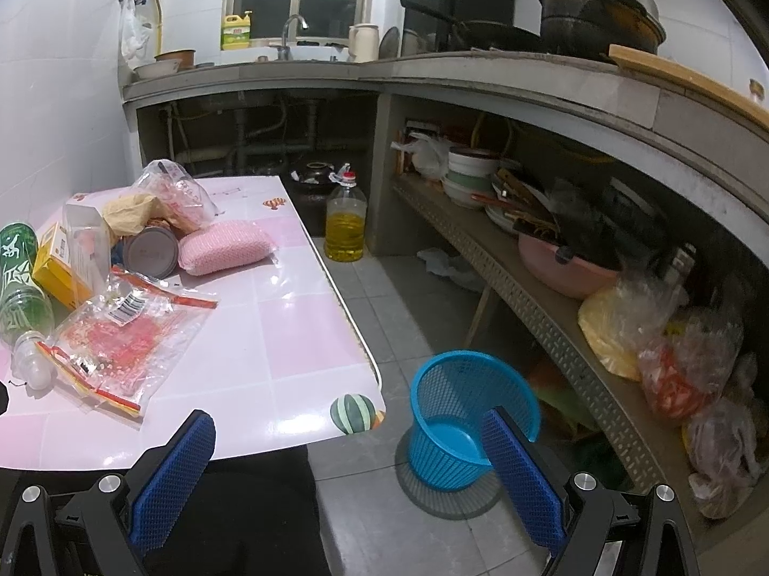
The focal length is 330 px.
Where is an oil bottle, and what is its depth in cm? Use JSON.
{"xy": [345, 223], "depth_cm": 117.3}
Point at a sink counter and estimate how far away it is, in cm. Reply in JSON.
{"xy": [256, 79], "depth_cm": 91.5}
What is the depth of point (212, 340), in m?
0.25
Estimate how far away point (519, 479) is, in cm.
7.6
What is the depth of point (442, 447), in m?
0.49
